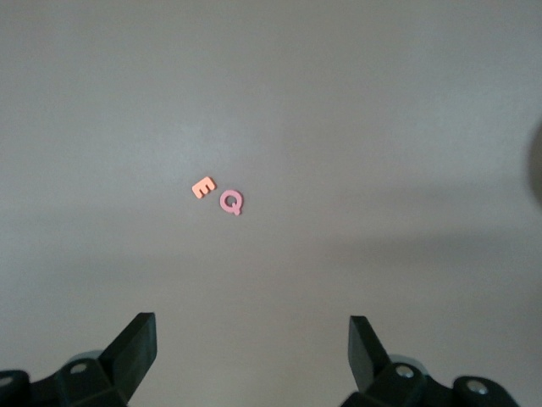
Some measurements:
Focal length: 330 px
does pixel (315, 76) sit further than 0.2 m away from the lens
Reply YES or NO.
YES
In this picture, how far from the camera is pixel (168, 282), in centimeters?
about 51.6 cm
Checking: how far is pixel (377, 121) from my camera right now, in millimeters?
about 454 mm
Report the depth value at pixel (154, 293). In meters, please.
about 0.521 m
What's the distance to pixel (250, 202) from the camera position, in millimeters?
about 487 mm
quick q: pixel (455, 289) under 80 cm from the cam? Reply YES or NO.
YES
